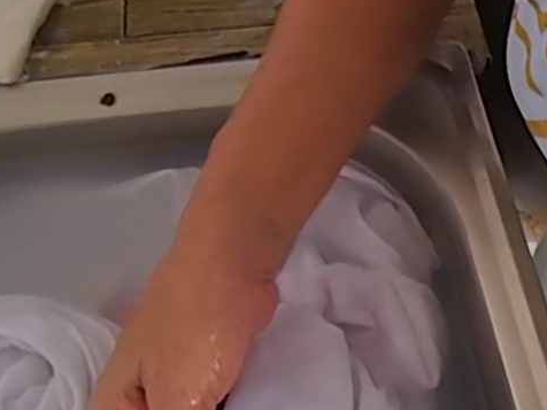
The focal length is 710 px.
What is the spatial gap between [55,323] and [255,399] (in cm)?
12.3

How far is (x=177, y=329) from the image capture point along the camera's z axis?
269 millimetres

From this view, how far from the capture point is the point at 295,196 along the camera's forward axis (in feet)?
1.03

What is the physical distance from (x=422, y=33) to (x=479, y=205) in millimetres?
92

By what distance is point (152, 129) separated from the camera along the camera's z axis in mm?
422

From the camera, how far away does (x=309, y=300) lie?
353 mm

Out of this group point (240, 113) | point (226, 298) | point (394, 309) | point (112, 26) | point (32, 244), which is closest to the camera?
point (226, 298)

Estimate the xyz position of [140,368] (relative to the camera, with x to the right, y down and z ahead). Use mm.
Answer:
(-51, 63, 274)

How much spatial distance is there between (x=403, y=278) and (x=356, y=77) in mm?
109

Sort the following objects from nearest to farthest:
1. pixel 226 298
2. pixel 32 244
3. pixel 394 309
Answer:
1. pixel 226 298
2. pixel 394 309
3. pixel 32 244

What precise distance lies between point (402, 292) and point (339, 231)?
5.5 centimetres

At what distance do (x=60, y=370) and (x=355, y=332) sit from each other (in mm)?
146

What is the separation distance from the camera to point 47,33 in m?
0.44

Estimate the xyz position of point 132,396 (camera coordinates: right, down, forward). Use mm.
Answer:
(-55, 76, 281)

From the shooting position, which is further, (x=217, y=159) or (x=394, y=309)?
(x=394, y=309)

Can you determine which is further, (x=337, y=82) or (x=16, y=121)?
(x=16, y=121)

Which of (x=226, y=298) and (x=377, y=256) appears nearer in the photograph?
(x=226, y=298)

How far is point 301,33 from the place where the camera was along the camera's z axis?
1.052ft

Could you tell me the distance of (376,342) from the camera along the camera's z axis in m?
0.36

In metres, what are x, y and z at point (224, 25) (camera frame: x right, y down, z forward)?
(-0.030, -0.111, 0.441)

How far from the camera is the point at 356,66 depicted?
0.32 metres

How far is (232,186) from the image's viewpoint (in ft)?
0.97

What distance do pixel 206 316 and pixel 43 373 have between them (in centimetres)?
12.9
